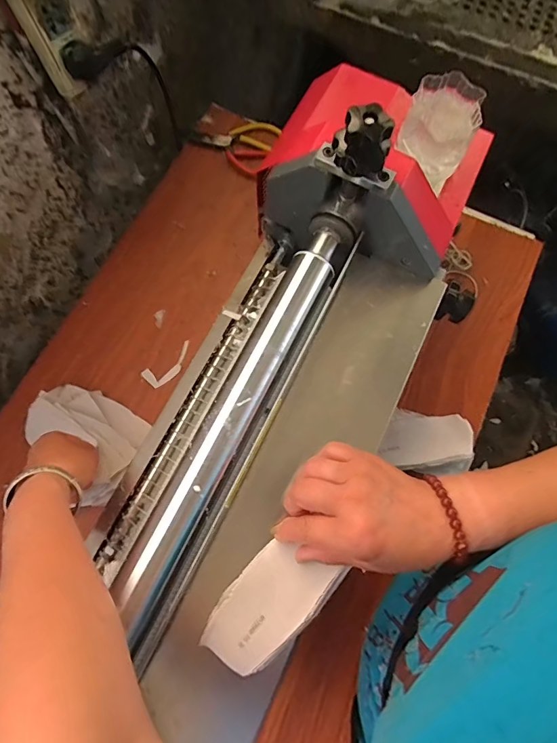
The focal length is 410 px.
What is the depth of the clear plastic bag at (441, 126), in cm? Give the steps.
Edge pixels: (483, 90), (431, 189)
Physical size ≈ 11.9 cm
Size in the image = √((483 − 431)² + (189 − 90)²) = 112 px
Depth = focal length × physical size / size in the image = 410 × 11.9 / 112 = 43.6 cm
